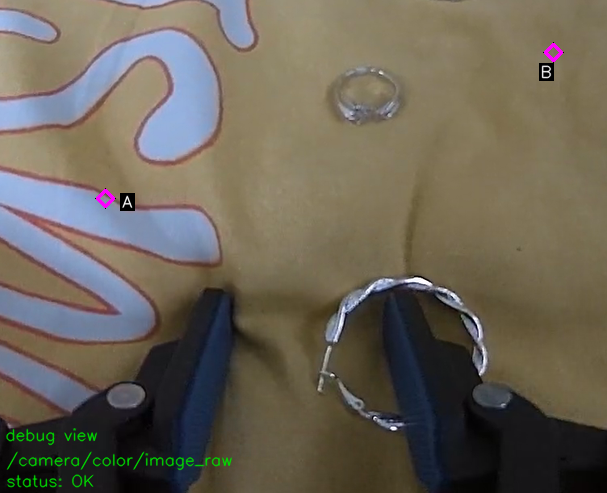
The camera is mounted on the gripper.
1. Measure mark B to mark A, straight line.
The distance is about 5.6 in.
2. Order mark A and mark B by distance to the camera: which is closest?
I'd say mark A.
